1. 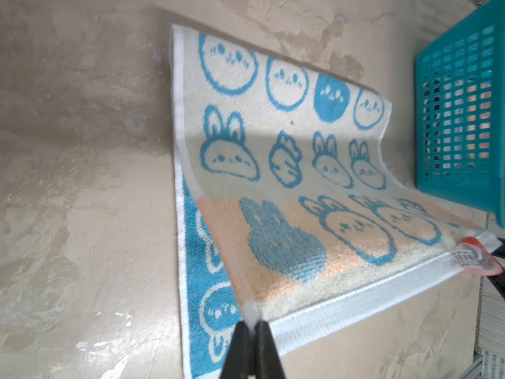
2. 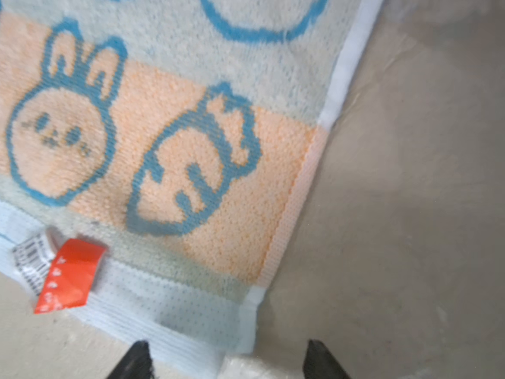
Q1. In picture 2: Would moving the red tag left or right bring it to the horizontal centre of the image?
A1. Right

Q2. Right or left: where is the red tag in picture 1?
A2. Right

